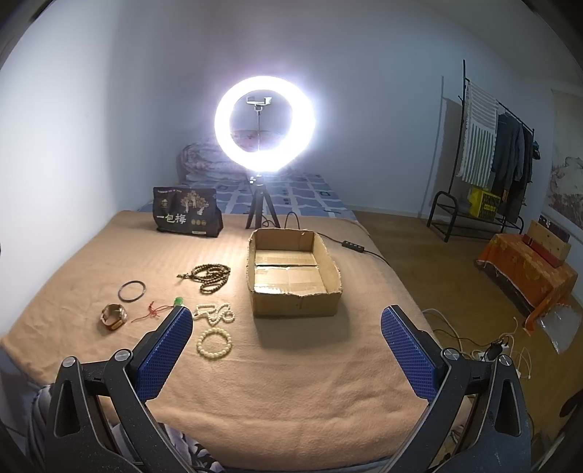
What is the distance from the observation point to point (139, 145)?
0.815 m

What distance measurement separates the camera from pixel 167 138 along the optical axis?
3.520 feet

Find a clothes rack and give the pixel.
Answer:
[485, 153]

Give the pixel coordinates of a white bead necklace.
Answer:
(215,313)

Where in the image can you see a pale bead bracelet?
(214, 341)

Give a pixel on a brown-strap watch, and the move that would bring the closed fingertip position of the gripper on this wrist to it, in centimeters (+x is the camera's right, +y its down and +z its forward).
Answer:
(114,317), offset (-34.9, 11.5, 20.5)

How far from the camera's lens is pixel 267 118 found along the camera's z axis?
1.523 m

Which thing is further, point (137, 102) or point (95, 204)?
point (137, 102)

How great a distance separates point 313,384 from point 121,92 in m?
1.113

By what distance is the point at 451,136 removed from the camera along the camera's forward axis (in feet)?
5.383

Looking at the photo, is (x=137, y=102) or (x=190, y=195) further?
(x=137, y=102)

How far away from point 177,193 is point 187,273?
290mm

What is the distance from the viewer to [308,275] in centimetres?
52.4

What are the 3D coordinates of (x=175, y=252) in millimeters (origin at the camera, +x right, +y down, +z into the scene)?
(-307, 30, 567)

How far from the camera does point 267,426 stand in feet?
0.715

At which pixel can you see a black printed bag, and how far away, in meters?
[188,213], 0.648 meters

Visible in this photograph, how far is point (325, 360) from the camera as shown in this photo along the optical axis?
1.061 ft

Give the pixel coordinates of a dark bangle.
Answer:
[132, 290]

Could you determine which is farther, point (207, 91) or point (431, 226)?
point (431, 226)

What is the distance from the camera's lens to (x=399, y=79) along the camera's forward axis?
142.1cm

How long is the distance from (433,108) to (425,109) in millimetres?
104

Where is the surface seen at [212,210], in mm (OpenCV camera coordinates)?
(-220, -93, 638)

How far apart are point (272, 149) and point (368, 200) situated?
1.636 m
